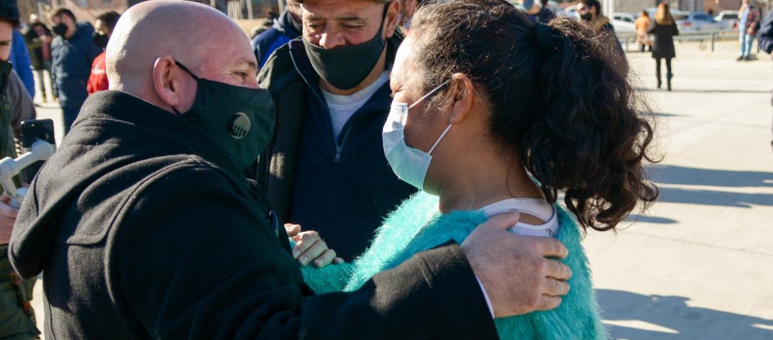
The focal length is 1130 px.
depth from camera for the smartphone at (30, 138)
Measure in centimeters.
About 196.2 cm
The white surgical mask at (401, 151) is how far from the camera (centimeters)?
About 168.4 cm
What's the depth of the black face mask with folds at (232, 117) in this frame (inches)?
About 66.2 in
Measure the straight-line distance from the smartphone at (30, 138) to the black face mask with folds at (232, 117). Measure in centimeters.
About 48.1 cm
